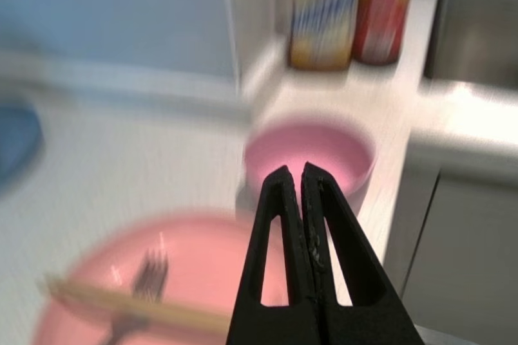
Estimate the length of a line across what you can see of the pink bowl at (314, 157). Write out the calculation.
Physical size ≈ 12.9 cm
Opposite edges: (244, 161), (373, 154)
Apparent size = sqrt((373 - 244)^2 + (161 - 154)^2) = 129 px
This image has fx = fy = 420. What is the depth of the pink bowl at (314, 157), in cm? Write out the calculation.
Distance from the camera = focal length * physical size / apparent size = 420 * 12.9 / 129 = 42.0 cm
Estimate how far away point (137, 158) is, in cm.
50.4
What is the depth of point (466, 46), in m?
0.812
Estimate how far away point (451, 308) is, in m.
0.663
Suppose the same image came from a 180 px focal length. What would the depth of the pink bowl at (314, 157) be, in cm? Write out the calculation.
Distance from the camera = focal length * physical size / apparent size = 180 * 12.9 / 129 = 18.0 cm
